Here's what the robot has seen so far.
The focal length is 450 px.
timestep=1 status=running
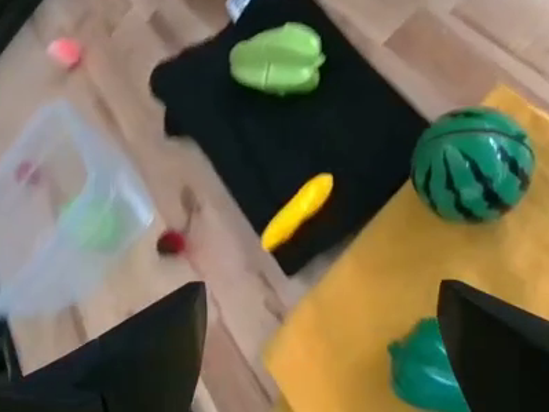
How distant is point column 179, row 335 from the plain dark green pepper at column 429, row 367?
about 176 millimeters
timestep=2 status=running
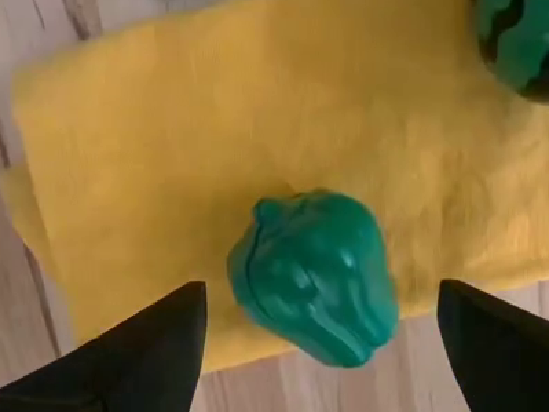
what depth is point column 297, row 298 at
about 121 millimeters
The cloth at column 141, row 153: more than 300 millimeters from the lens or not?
no
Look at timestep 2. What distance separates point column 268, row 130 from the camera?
about 146 millimeters
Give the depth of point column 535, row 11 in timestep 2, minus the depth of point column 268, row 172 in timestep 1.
-234 millimeters
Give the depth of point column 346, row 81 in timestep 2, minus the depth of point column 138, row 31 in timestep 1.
-346 millimeters
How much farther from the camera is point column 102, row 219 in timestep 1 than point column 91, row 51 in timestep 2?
207 millimeters
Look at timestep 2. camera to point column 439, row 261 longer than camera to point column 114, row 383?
yes
